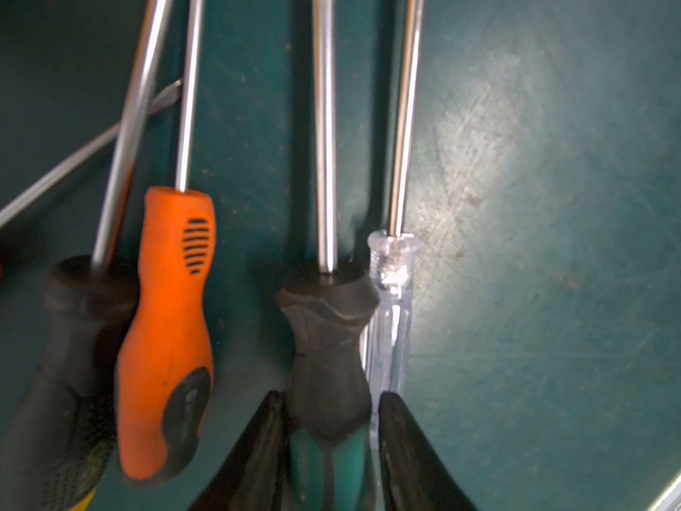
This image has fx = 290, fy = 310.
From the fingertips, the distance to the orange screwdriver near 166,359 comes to 0.054 m.
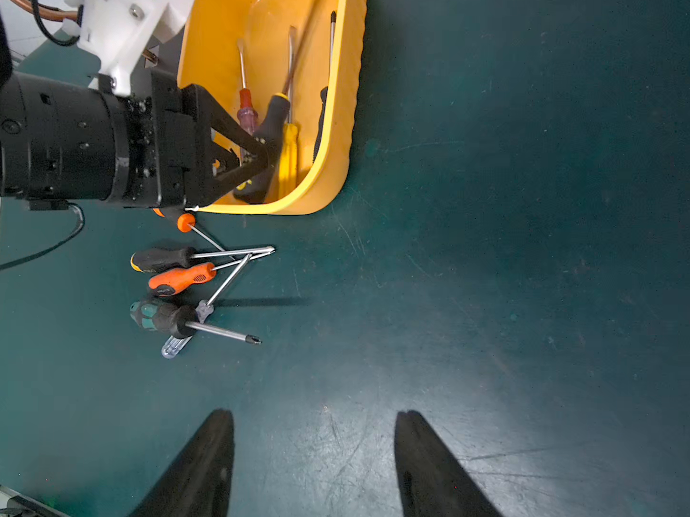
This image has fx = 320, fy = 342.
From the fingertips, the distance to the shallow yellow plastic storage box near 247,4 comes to 0.385 m.
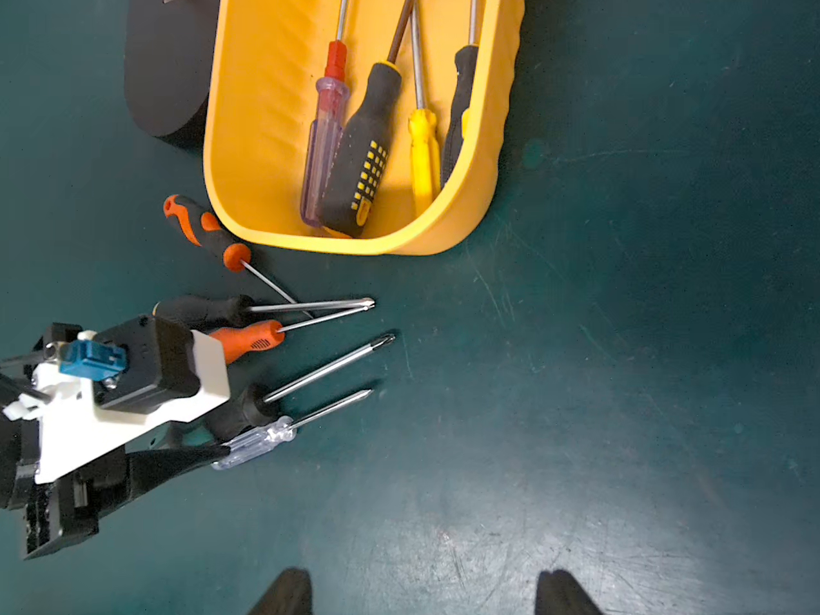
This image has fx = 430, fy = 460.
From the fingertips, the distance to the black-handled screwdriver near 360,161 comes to 0.223 m.
